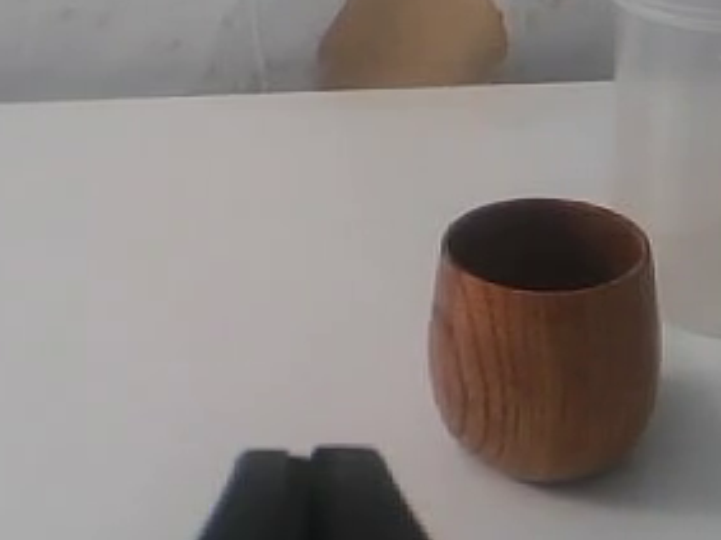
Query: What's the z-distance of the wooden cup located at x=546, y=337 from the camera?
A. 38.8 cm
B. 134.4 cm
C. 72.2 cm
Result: A. 38.8 cm
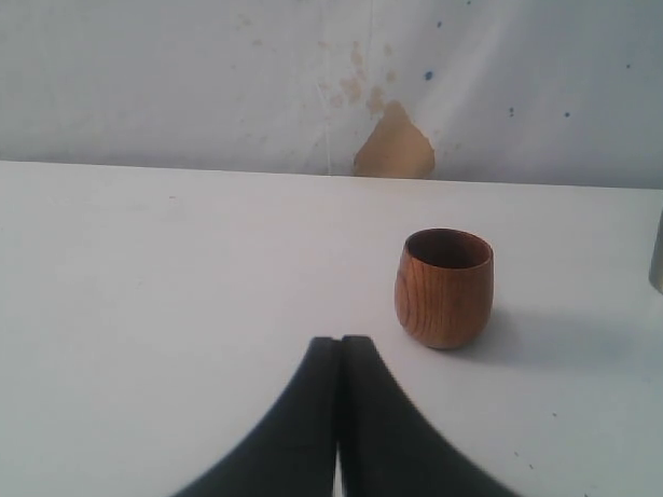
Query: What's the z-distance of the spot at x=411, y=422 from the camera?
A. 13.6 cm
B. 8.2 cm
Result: B. 8.2 cm
